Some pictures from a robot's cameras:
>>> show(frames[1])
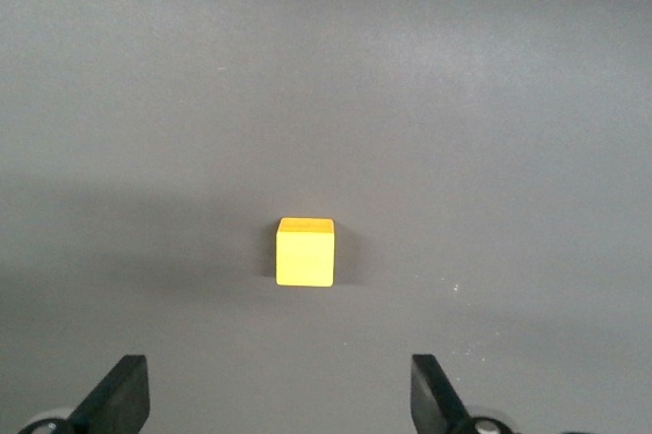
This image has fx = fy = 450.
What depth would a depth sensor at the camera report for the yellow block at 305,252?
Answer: Around 39.9 cm.
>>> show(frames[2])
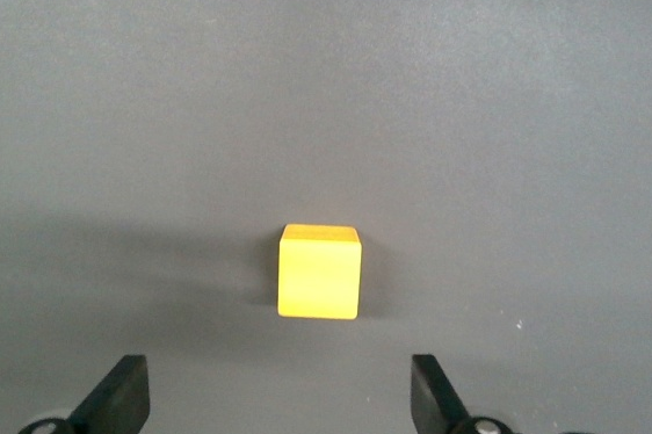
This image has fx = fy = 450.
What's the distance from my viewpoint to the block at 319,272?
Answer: The block at 319,272 sits about 28.1 cm away.
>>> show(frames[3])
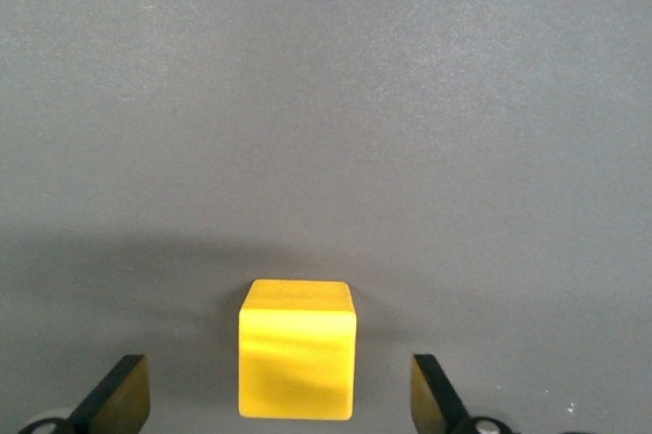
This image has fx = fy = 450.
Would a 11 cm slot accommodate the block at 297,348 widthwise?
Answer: yep
